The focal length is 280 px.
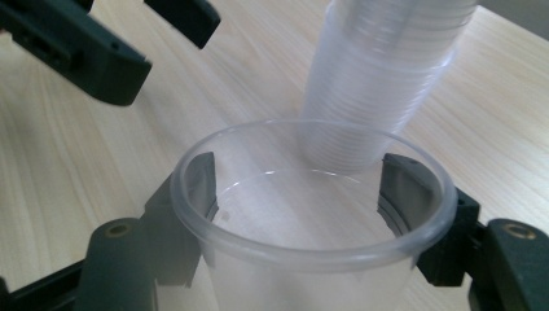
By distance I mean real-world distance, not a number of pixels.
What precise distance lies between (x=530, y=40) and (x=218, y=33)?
1.244 ft

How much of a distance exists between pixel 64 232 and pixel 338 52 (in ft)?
0.593

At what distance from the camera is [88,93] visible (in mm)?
93

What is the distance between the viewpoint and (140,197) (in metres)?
0.175

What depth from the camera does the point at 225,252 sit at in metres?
0.066

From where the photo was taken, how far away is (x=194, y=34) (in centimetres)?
16.1

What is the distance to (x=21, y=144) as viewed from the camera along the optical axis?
18.8cm

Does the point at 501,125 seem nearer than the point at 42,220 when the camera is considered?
No

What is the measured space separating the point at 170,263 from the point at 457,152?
0.234 metres

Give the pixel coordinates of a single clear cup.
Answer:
[311,219]

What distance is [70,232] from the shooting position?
15.9 centimetres

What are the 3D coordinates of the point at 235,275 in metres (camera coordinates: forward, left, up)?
(0.071, 0.010, -0.030)

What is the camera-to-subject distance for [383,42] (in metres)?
0.124

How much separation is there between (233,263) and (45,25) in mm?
90

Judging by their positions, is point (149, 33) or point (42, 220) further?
point (149, 33)

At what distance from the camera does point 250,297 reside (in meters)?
0.075

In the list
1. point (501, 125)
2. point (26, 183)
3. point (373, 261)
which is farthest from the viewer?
point (501, 125)

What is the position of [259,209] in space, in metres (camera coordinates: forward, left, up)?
(0.174, 0.008, -0.033)
